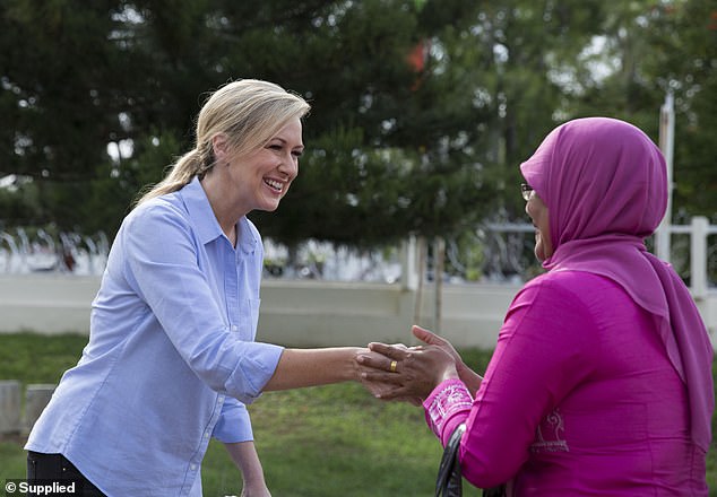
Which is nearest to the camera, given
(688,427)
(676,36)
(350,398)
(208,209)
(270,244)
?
(688,427)

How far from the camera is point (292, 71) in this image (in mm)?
9289

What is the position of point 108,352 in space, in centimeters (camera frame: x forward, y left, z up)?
(244, 60, -25)

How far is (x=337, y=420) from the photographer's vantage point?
8211 mm

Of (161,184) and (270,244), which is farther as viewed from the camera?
(270,244)

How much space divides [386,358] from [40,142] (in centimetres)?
820

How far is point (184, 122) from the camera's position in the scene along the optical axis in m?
9.83

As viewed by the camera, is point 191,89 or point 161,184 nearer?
point 161,184

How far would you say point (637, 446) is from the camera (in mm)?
1977

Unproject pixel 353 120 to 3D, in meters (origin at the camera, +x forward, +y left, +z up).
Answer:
(9.84, 0.05, 1.25)

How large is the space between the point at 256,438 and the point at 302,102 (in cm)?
545

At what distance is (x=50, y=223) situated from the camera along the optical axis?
36.7 ft

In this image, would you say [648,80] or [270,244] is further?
[648,80]

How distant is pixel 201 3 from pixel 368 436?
4.18m

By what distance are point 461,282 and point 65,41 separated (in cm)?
492

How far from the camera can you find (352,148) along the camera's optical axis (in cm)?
879

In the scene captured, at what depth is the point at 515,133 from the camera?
1822 centimetres

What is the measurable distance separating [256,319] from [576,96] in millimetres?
19254

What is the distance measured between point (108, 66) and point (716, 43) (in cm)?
1125

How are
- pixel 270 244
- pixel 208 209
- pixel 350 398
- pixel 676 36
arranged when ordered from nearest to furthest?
1. pixel 208 209
2. pixel 350 398
3. pixel 270 244
4. pixel 676 36

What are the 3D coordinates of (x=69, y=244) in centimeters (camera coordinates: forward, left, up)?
(1291, 368, 5)

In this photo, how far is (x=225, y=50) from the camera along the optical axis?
9.86 meters

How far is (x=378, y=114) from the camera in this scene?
33.4 feet
